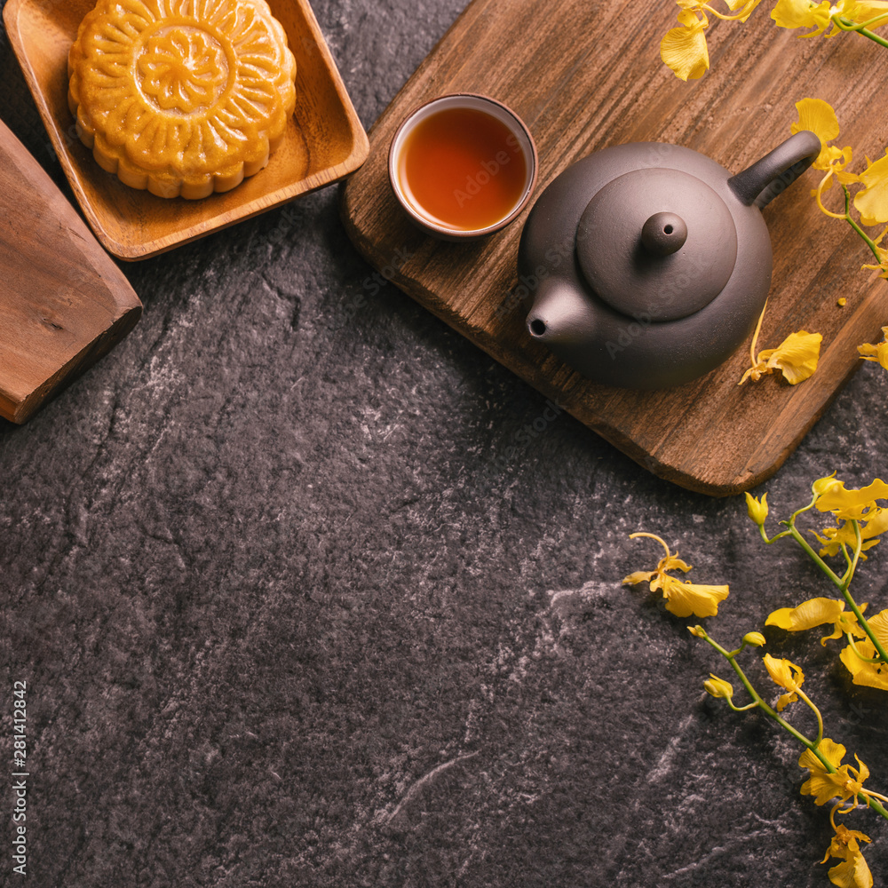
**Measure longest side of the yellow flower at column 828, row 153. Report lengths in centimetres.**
approximately 5.1cm

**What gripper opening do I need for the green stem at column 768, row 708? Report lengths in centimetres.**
approximately 0.3cm

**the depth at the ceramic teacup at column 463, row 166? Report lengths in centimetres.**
approximately 45.2cm

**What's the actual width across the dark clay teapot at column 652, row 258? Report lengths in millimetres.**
approximately 136mm

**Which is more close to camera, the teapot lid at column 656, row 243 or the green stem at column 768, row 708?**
the teapot lid

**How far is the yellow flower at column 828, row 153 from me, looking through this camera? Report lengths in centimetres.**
approximately 41.7cm

